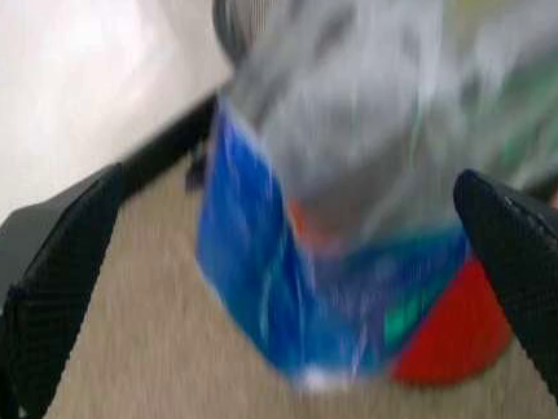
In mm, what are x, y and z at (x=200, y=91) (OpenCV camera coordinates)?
(-113, -127, 589)

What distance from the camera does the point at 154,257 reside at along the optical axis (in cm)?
52.2

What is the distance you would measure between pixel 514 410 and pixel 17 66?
544 millimetres

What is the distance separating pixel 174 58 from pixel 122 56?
0.07m

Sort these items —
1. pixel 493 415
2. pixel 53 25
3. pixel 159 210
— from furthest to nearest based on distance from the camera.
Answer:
pixel 159 210
pixel 53 25
pixel 493 415

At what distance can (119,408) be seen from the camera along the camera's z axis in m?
0.43

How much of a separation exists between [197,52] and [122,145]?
5.54 inches

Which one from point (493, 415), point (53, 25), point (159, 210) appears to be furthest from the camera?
point (159, 210)

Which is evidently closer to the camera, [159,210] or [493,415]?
[493,415]

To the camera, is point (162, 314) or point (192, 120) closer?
point (162, 314)

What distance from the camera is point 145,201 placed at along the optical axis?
57.5 centimetres

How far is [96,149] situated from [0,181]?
117mm

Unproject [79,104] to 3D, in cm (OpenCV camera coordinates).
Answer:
(-24.8, -9.8, 50.4)

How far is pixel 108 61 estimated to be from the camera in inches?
19.64

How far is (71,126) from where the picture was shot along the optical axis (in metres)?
0.51

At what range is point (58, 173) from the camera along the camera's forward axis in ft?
1.75

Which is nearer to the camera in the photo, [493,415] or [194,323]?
[493,415]

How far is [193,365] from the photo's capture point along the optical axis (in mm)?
441

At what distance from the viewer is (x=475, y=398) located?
36.1 cm

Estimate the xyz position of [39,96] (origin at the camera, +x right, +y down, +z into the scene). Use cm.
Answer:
(-28.3, -10.0, 47.4)

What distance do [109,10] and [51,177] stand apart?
18.4cm

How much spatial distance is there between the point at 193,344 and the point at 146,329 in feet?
0.20

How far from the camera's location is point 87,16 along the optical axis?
46.2 cm
